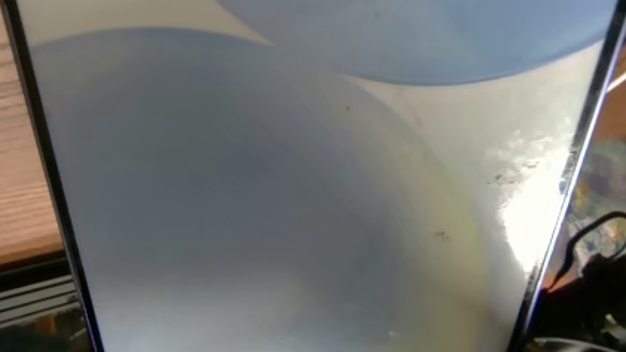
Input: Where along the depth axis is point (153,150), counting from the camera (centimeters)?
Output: around 6.5 cm
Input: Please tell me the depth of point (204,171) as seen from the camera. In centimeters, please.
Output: around 6.6 cm
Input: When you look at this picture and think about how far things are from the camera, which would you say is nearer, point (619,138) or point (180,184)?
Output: point (180,184)
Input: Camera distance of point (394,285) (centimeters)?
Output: around 7.7 cm
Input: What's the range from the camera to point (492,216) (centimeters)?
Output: around 7.2 cm
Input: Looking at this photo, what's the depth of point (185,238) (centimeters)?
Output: around 7.1 cm
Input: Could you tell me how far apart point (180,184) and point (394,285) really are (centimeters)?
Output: around 3.7 cm
